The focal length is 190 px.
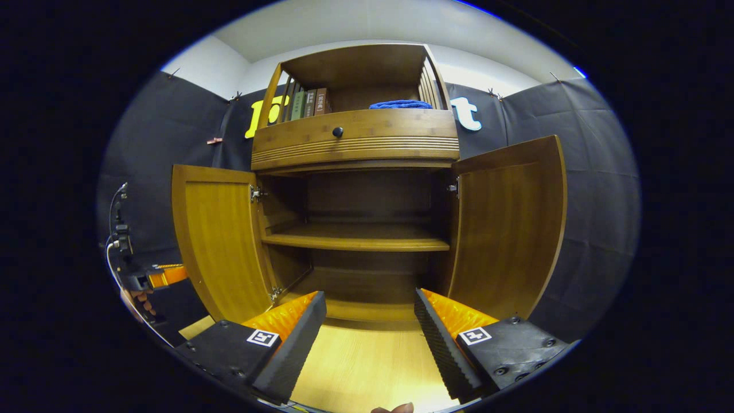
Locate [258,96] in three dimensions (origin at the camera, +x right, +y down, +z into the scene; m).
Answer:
(-0.670, -0.794, 0.759)

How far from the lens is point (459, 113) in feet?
2.788

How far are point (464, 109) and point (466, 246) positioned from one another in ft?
3.290

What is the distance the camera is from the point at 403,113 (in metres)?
0.365

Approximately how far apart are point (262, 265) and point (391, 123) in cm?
54.5

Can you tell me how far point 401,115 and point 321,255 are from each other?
738 millimetres

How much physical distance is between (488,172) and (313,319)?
31.6cm

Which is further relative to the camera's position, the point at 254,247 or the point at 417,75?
the point at 417,75

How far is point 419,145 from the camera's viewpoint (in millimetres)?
363

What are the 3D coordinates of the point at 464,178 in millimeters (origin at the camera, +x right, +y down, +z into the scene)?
(194, -74, 330)

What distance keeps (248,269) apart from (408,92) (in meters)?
1.024

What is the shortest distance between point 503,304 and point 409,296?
18.93 inches

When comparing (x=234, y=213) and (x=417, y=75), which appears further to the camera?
(x=417, y=75)

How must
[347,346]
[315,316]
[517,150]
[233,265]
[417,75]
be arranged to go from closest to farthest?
[315,316]
[517,150]
[233,265]
[347,346]
[417,75]

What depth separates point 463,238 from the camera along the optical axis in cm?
34.8

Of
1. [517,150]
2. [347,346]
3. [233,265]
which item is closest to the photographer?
[517,150]

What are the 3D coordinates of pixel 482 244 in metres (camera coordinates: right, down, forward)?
(0.201, 0.067, 0.275)

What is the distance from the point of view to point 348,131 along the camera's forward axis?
38.1 cm

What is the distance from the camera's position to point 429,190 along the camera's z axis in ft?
2.467

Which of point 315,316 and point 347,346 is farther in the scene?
point 347,346

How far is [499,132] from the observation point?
2.794 feet

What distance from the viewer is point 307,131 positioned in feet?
1.282

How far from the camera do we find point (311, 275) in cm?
78.1
